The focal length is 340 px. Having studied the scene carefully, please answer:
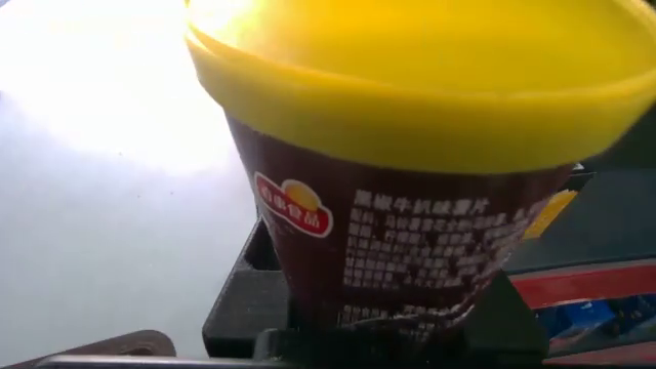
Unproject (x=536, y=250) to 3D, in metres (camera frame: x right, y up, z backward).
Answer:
(0.253, -0.077, -0.406)

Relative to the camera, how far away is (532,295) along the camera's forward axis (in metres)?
0.383

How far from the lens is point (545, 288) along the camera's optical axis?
385mm

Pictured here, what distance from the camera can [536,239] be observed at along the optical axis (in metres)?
0.418

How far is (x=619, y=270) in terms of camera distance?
1.339 feet

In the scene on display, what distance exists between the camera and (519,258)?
390 millimetres

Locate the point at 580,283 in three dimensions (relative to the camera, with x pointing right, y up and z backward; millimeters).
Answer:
(303, -116, -400)

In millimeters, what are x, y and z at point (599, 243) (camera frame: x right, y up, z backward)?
(352, -73, -433)

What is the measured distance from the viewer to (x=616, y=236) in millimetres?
447

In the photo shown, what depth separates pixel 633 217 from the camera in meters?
0.479

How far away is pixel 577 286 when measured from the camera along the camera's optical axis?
0.400 m

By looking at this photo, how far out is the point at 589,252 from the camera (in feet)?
1.373
